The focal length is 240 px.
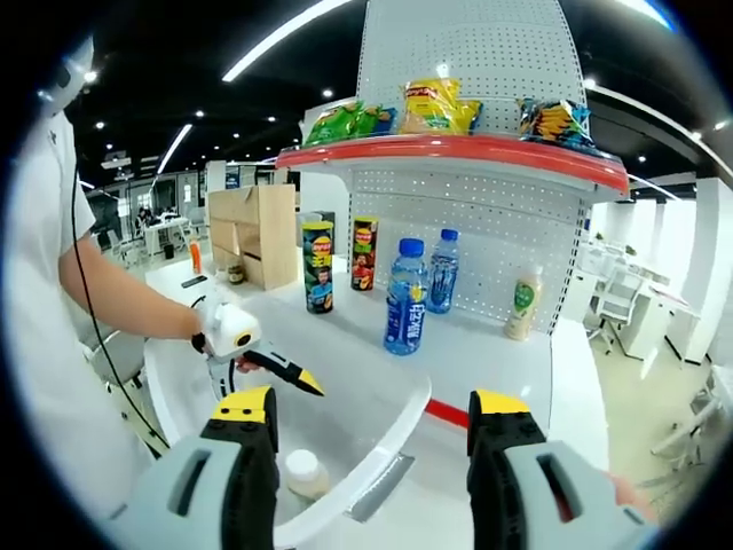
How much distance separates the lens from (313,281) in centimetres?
52.0

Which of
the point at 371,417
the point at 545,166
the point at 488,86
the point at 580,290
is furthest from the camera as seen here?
the point at 580,290

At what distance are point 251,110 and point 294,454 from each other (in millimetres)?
4290

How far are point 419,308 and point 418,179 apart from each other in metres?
0.403

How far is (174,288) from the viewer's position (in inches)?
37.91

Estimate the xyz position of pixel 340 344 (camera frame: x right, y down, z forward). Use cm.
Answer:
(-5.9, 11.0, 37.3)

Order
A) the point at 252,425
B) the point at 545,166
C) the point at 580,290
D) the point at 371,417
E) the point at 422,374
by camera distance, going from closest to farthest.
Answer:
the point at 252,425 < the point at 545,166 < the point at 422,374 < the point at 371,417 < the point at 580,290

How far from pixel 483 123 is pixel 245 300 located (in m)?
0.705

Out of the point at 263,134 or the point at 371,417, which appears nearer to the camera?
the point at 371,417

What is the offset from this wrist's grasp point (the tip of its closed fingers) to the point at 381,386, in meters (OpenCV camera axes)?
(-0.005, 0.109, 0.204)

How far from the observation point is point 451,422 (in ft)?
1.002

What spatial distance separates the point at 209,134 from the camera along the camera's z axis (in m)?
3.443

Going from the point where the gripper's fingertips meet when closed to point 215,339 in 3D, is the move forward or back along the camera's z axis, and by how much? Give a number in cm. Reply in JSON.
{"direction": "forward", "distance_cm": 12.0}

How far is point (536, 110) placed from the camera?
246 mm

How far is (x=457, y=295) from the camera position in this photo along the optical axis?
2.139 ft

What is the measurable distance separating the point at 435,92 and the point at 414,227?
0.390 m

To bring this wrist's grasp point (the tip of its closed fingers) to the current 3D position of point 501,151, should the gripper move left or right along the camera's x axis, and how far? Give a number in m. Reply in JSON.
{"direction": "right", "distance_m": 0.145}

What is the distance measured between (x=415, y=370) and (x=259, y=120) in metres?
4.762

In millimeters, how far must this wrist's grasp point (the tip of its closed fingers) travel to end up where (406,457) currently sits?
191

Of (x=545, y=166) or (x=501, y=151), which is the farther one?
(x=501, y=151)

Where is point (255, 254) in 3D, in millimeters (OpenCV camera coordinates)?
(-563, -95, 1015)

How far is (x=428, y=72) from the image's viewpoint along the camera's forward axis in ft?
1.675

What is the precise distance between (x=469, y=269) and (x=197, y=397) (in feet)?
2.386

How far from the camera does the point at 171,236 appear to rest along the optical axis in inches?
150.40

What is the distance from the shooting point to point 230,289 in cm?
101.7

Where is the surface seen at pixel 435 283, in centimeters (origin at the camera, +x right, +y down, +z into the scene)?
(13.9, 2.0, 56.9)

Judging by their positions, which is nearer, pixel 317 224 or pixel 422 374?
pixel 422 374
